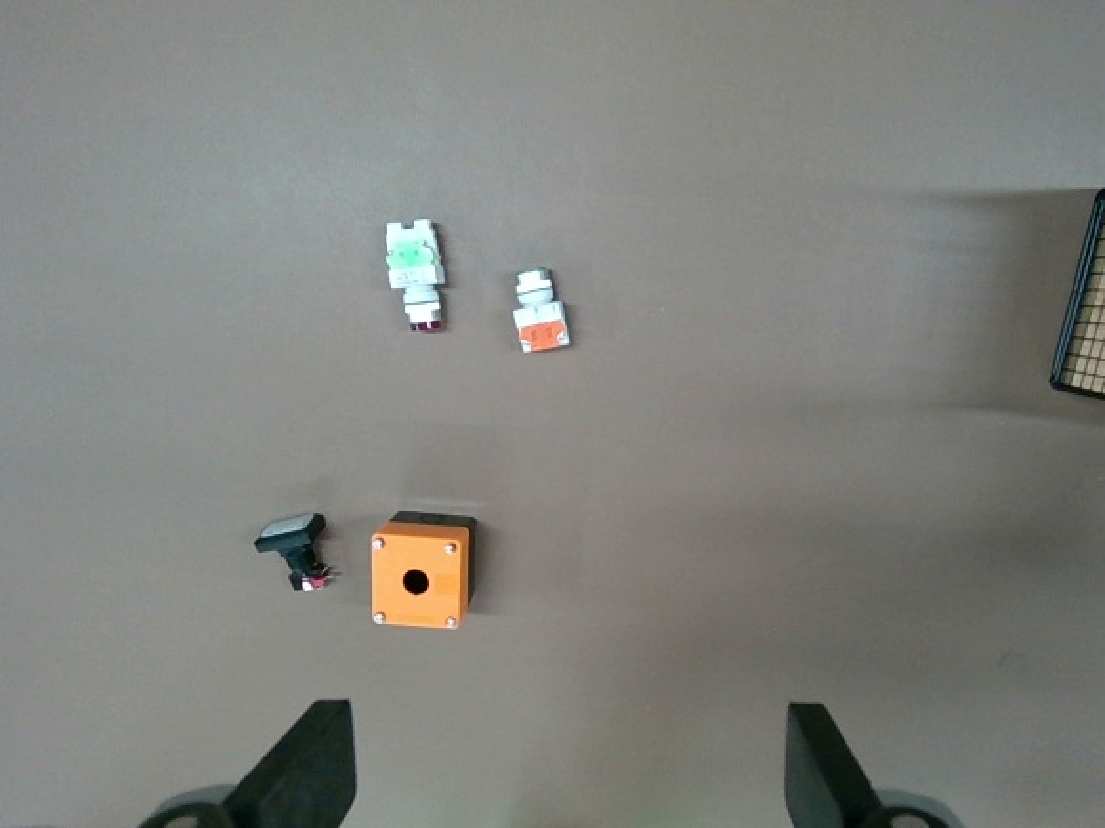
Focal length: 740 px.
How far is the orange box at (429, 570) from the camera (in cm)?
58.6
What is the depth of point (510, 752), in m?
0.694
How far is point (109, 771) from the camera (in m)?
0.704
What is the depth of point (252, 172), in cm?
57.9
